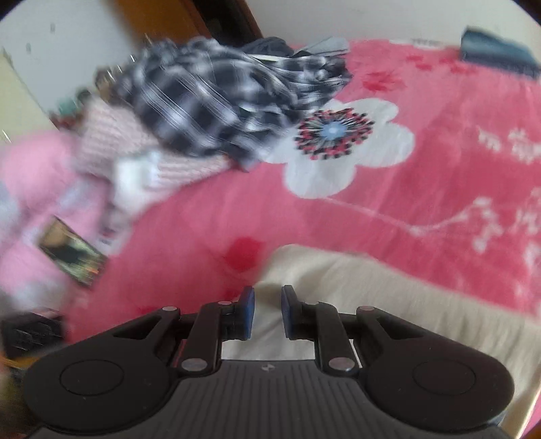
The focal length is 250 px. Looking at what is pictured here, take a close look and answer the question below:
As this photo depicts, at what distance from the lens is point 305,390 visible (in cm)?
5.0

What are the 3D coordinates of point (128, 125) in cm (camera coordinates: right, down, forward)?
(-22.0, -16.7, 32.9)

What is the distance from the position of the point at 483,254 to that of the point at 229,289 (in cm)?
26.1

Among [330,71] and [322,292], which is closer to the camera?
[322,292]

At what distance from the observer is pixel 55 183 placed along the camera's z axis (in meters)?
0.340

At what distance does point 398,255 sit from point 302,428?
0.677 feet

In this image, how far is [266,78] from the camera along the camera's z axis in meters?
0.348

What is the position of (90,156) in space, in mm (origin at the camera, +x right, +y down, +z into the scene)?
(-287, -123, 323)

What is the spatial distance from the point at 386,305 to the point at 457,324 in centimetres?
5.3

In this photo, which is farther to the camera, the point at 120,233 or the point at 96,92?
the point at 96,92

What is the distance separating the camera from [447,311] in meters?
0.113

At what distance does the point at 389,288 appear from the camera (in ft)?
0.444

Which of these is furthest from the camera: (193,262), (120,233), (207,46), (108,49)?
(108,49)

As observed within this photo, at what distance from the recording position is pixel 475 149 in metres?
0.226

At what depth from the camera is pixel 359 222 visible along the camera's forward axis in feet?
0.825

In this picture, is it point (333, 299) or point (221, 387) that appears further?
point (333, 299)

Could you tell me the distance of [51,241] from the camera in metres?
0.361

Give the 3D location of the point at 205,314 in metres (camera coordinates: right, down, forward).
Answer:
(-0.023, 0.030, 0.087)

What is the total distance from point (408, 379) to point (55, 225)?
568mm

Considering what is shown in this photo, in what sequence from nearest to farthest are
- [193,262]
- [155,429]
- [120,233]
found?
[155,429] → [193,262] → [120,233]

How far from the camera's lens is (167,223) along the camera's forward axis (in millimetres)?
372

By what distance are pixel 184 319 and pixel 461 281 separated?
0.211 metres

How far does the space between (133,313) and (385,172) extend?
0.372 metres
